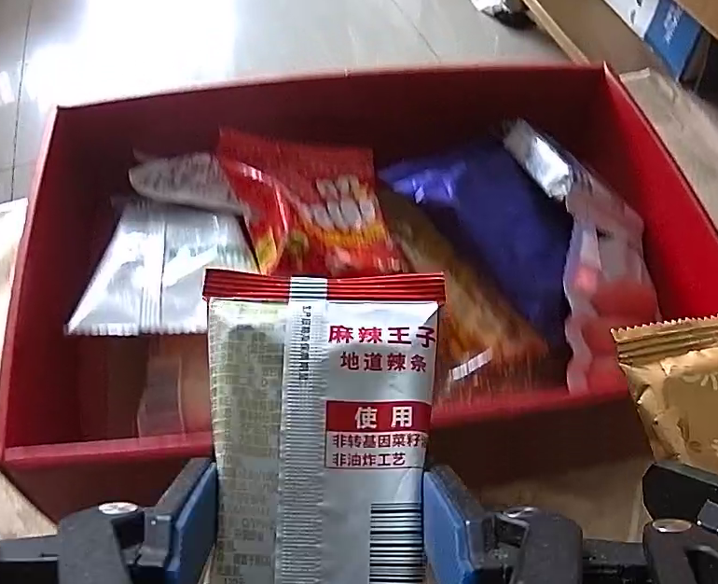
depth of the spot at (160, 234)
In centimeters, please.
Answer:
27.2
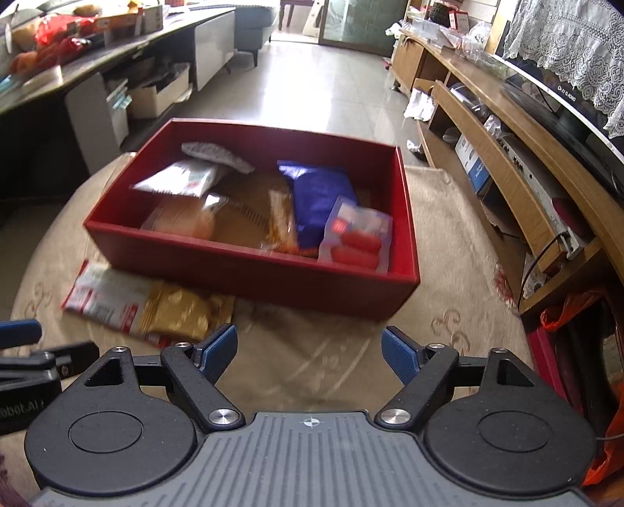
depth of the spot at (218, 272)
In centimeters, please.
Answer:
21.5
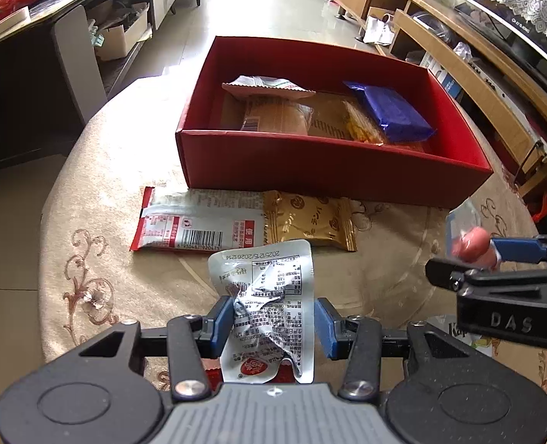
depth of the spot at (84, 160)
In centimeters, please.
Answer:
24.6
